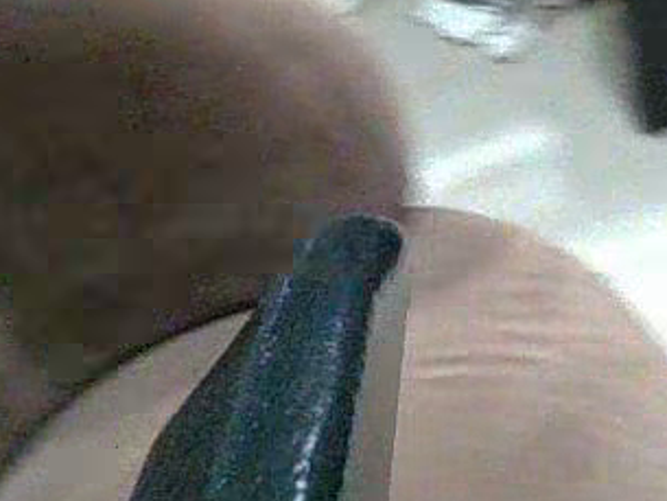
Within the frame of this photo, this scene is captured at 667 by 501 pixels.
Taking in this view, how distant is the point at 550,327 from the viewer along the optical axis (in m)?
0.596

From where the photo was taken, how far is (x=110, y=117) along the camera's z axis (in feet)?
1.965

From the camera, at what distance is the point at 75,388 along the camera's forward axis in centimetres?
68.1

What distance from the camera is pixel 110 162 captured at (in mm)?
610

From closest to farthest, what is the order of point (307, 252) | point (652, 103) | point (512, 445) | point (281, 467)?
point (281, 467), point (307, 252), point (512, 445), point (652, 103)

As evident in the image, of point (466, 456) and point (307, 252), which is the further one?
point (466, 456)

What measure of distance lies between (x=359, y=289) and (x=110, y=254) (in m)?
0.580

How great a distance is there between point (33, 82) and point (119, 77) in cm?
5.2

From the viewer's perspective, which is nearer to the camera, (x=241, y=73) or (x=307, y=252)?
(x=307, y=252)

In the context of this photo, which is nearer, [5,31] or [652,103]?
[5,31]

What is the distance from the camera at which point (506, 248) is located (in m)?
0.662

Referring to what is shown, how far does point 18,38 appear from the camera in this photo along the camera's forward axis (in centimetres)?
59.0

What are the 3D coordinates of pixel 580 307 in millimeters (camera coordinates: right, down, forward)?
(170, 40, 604)

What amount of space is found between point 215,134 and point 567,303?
0.264 metres

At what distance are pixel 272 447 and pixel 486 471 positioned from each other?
0.485 m

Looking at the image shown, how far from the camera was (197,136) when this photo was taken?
1.981 feet

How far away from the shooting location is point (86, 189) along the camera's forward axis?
61.7 centimetres

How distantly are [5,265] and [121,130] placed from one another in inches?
4.68

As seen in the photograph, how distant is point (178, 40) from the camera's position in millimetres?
588

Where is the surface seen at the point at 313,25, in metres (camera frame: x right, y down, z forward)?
(-0.013, -0.154, 0.608)

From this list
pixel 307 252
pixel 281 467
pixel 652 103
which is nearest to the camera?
pixel 281 467

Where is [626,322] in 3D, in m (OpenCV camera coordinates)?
(0.196, 0.049, 0.584)

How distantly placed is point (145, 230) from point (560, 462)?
0.314 m
